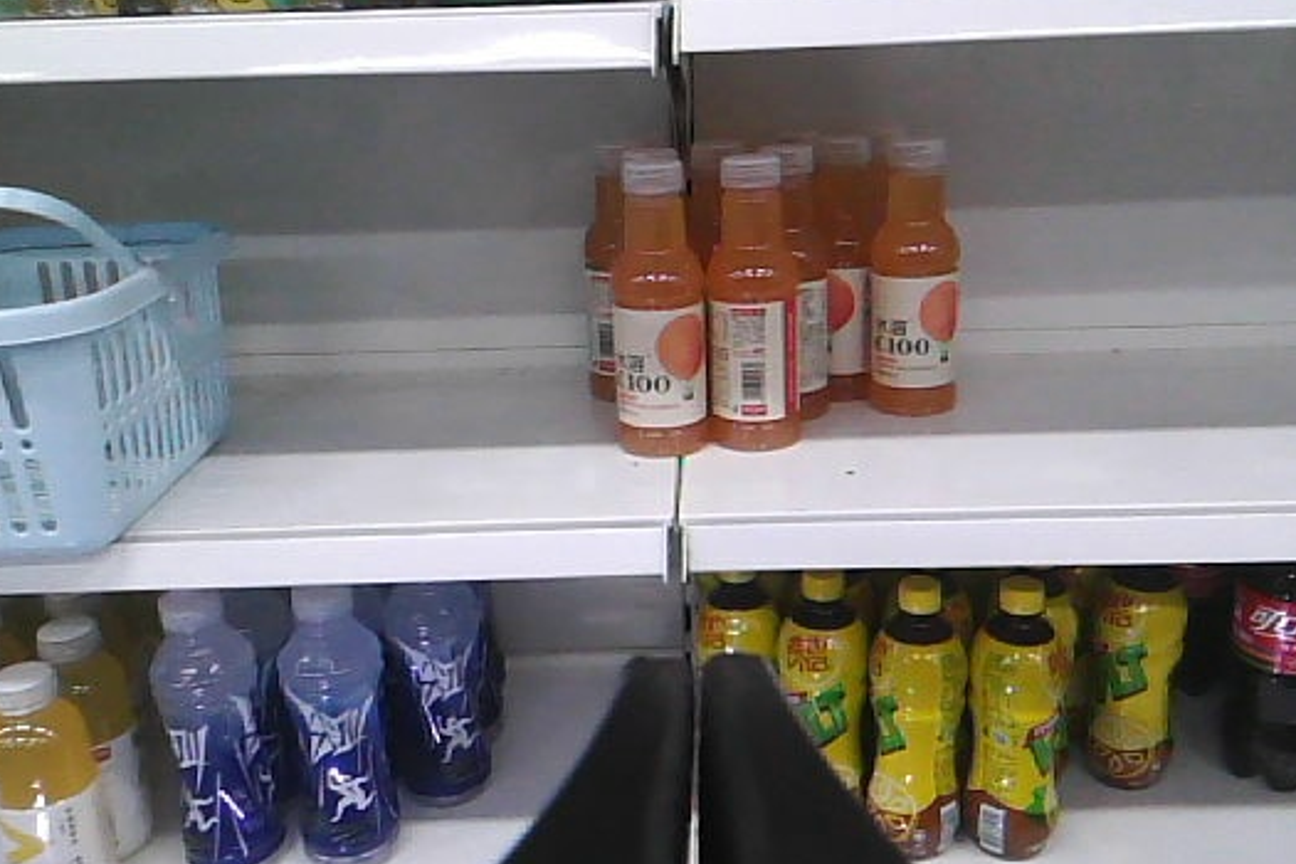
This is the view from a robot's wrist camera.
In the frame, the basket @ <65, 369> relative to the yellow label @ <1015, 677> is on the left.
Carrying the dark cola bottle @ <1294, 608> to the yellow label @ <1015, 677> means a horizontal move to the left in the frame.
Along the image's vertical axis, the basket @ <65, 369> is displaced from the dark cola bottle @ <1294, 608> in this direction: up.
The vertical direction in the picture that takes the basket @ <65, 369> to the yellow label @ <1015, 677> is down.
